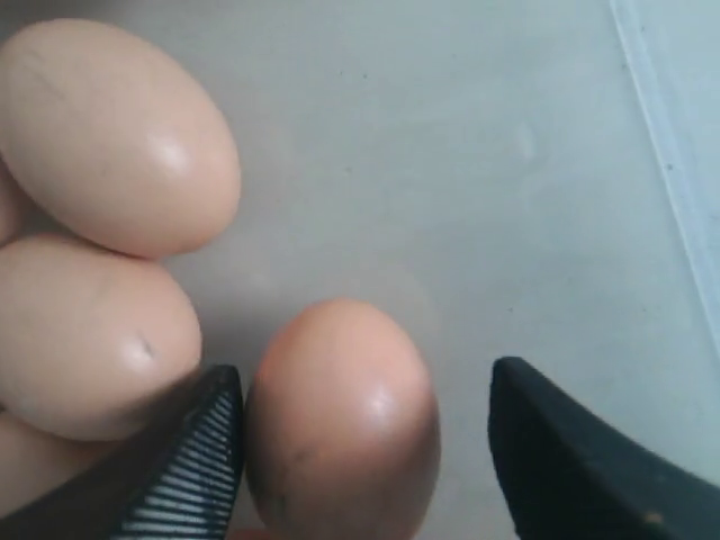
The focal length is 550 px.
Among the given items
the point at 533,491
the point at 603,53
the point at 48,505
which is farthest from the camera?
the point at 603,53

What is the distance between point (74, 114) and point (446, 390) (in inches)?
4.28

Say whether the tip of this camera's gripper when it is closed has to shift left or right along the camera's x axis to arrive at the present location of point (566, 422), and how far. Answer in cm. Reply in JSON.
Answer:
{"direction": "right", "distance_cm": 3.1}

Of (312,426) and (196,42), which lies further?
(196,42)

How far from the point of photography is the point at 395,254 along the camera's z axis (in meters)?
0.147

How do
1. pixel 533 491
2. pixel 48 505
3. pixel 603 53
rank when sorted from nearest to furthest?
pixel 48 505 → pixel 533 491 → pixel 603 53

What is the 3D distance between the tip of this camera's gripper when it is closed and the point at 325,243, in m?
0.048

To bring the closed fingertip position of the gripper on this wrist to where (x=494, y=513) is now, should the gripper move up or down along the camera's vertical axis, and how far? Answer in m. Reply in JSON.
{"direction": "down", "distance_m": 0.039}

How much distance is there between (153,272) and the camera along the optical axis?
118mm

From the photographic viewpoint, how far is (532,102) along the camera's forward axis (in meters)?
0.136

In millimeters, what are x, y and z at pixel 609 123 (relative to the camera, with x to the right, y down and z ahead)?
(60, -30, 134)

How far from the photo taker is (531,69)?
0.445ft

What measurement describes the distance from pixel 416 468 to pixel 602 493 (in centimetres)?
4.1

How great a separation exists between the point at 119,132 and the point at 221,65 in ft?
0.180

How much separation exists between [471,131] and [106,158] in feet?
0.277

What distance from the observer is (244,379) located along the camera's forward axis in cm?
15.8

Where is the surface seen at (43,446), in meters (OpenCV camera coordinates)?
(-0.065, 0.041, 0.116)

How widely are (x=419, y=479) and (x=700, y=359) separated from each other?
81 millimetres

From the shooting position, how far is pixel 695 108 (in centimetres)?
13.1

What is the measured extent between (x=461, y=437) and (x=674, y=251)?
0.071m

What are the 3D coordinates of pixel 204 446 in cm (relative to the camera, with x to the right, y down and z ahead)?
(-2.6, 3.3, 9.4)

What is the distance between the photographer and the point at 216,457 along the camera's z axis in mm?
100

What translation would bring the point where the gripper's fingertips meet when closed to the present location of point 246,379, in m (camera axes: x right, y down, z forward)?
(-0.033, 0.004, 0.038)

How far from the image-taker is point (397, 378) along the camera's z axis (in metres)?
0.107

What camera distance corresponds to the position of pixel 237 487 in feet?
0.369

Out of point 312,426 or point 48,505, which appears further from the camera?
point 312,426
